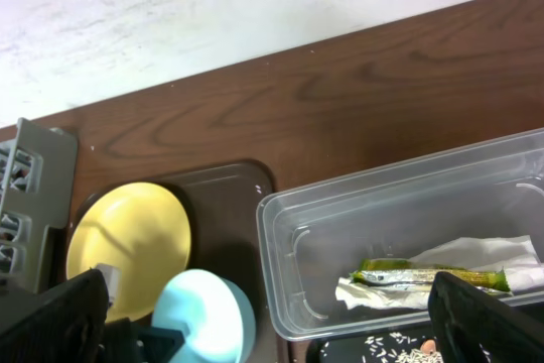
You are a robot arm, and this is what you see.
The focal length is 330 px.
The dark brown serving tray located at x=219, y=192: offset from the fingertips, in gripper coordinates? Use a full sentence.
In the gripper frame, the offset from the fingertips to the dark brown serving tray located at x=219, y=192 is 6.4 cm left, 13.1 cm down and 33.1 cm forward.
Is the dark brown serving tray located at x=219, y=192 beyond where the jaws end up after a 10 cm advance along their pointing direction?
yes
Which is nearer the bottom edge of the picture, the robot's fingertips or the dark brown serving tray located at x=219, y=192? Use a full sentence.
The robot's fingertips are nearer the bottom of the picture than the dark brown serving tray located at x=219, y=192.
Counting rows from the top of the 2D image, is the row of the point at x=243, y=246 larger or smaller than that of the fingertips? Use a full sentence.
The row number is smaller for the point at x=243, y=246.
